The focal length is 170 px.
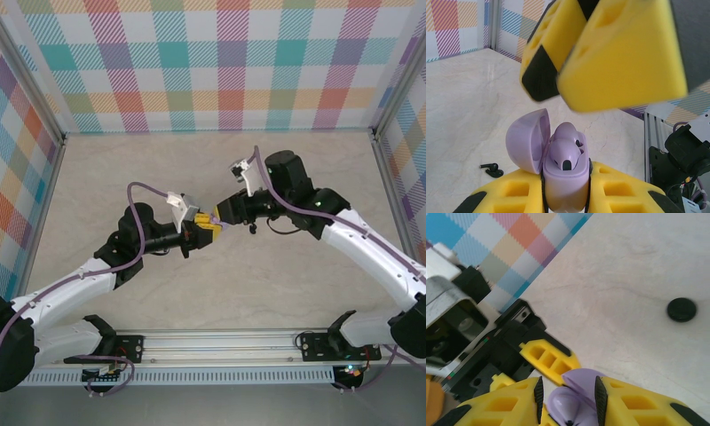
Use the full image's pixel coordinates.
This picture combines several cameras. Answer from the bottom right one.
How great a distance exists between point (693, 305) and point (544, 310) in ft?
1.26

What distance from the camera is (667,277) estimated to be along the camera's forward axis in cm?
37.7

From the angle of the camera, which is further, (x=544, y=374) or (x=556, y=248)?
(x=556, y=248)

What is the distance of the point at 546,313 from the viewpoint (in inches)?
21.57

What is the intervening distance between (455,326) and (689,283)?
40.5 centimetres

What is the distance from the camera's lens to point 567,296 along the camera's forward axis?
526 millimetres

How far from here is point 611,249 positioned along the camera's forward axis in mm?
507

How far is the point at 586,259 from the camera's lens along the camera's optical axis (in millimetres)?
548

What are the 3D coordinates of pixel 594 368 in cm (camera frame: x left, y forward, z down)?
(-6.3, 38.4, 10.7)

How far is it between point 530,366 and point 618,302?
30.7 centimetres

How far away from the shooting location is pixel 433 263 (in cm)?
10.6

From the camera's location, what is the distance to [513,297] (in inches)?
28.83

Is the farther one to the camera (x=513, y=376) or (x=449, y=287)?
(x=513, y=376)

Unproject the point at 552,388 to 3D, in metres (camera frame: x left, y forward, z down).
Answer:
(0.032, 0.421, 0.165)

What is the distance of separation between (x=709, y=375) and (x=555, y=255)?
0.63 meters

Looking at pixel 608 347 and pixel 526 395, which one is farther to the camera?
pixel 608 347

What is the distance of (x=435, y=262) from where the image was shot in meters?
0.11
